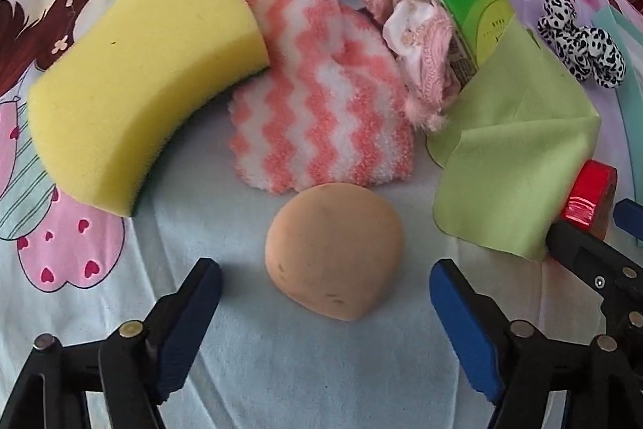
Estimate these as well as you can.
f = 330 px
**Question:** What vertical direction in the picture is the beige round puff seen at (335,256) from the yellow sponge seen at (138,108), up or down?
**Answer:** Down

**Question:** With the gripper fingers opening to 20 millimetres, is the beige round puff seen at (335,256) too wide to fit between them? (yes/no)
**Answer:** Yes

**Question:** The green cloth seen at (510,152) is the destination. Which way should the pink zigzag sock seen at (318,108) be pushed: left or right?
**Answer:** Right

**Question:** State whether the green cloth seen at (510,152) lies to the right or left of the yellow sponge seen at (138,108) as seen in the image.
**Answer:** Right

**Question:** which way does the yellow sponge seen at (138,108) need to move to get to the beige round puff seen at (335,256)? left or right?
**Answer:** Right

